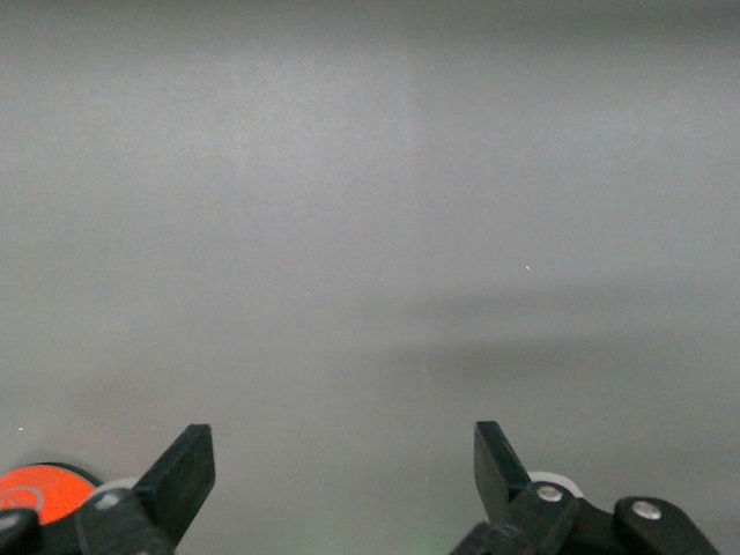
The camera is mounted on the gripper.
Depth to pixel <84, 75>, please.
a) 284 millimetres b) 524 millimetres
b)
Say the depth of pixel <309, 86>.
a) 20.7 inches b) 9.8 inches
a)
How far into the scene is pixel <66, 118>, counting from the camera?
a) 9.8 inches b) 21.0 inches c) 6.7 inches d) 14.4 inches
b)
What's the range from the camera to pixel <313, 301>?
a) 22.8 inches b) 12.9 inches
a)
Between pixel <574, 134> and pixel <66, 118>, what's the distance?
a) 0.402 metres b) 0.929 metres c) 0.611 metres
c)
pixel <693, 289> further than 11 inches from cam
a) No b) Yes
b)
